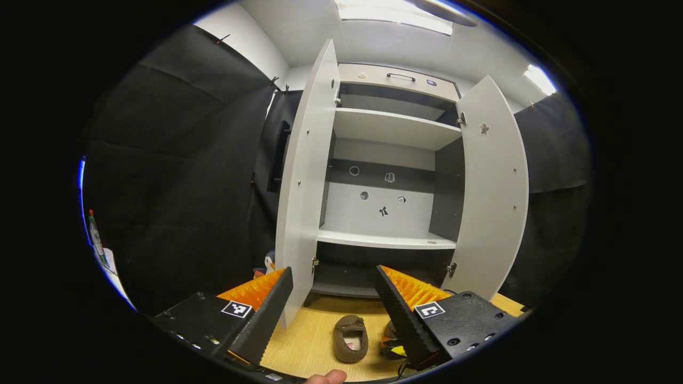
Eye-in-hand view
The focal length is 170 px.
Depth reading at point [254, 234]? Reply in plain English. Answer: Along the camera's viewing axis, point [254, 234] is 94.8 cm out.
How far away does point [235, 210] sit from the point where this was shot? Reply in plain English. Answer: Point [235, 210] appears at a camera distance of 82.9 cm.
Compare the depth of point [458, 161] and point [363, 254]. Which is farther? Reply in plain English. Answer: Seen from the camera, of point [458, 161] and point [363, 254] the further one is point [363, 254].
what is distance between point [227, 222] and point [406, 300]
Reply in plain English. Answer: A straight line from point [227, 222] to point [406, 300] would be 94.6 cm long.
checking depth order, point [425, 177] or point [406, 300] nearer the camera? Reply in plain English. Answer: Of point [406, 300] and point [425, 177], the one nearer the lens is point [406, 300].
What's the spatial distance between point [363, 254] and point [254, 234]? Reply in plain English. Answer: Point [363, 254] and point [254, 234] sit about 68.1 cm from each other.
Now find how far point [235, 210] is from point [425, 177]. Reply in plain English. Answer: The Euclidean distance from point [425, 177] to point [235, 210] measures 101.9 cm.
